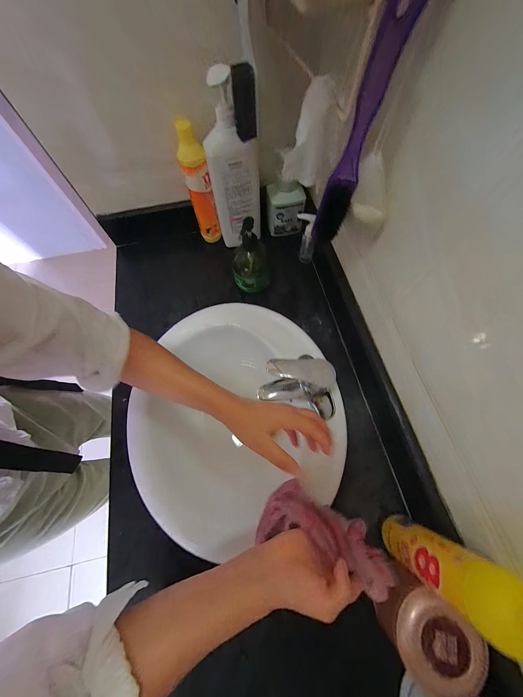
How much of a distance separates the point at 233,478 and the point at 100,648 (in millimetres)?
241

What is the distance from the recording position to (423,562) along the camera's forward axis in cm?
27.3

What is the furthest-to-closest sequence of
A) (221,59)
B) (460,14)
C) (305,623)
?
1. (305,623)
2. (221,59)
3. (460,14)

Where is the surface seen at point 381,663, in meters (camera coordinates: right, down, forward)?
(0.172, 0.453, 0.335)

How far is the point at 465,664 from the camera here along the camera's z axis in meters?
0.264

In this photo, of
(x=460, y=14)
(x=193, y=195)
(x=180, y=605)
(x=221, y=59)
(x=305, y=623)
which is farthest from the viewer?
(x=193, y=195)

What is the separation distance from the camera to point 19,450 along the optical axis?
33.8 cm

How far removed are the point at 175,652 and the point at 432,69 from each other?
0.609 metres

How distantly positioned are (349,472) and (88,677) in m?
0.375

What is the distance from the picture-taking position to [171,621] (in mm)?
242

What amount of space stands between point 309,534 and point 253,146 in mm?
618

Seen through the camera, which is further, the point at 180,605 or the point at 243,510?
the point at 243,510

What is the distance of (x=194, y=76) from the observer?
1.318 feet

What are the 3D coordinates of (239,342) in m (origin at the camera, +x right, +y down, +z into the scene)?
(-0.048, -0.013, 0.516)

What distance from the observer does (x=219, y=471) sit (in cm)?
44.0

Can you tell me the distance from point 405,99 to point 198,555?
2.100 feet

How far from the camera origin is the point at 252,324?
51.6cm

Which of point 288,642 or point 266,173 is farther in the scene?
point 266,173

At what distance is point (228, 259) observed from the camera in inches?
26.42

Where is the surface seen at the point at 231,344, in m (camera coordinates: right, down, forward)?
(-0.067, -0.009, 0.518)

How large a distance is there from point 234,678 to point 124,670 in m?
0.271

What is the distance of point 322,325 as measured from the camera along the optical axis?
522mm

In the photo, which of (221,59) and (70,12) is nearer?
(70,12)
